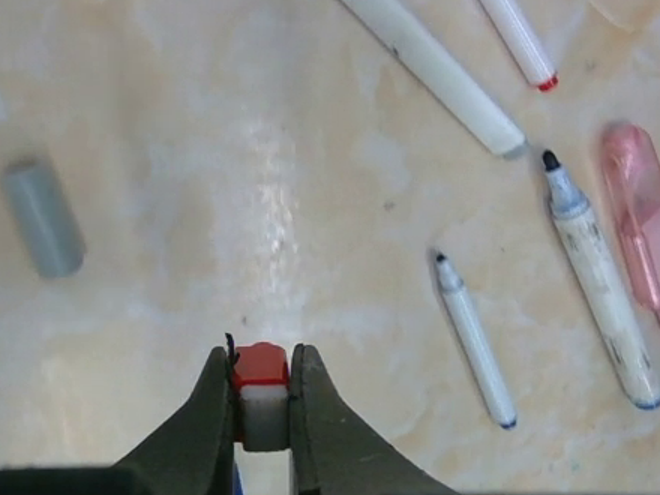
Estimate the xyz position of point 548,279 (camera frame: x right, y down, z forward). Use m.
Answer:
(0.088, 0.013, 0.272)

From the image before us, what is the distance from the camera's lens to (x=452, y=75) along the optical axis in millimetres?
219

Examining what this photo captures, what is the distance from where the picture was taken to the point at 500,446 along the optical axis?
0.916ft

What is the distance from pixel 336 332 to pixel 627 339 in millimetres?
134

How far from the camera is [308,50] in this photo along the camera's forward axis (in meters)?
0.203

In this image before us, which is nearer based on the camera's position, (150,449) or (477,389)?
(150,449)

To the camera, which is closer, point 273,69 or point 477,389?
point 273,69

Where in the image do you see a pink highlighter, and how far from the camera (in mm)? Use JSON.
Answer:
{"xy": [647, 234], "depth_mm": 276}

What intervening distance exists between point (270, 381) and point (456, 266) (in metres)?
0.140

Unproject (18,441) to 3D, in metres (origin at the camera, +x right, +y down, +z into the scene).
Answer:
(-0.093, 0.058, 0.182)

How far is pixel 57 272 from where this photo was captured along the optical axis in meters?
0.170

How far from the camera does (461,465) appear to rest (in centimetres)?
27.1

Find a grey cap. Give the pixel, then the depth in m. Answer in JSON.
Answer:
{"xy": [39, 219], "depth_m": 0.166}

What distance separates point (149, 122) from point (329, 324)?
9.2cm

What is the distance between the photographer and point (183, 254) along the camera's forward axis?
19.6 cm

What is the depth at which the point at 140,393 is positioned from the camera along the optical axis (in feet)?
0.649

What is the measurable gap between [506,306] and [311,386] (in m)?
0.167

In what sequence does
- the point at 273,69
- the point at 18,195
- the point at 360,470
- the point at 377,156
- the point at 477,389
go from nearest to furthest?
1. the point at 360,470
2. the point at 18,195
3. the point at 273,69
4. the point at 377,156
5. the point at 477,389

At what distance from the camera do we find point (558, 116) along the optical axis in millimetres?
256
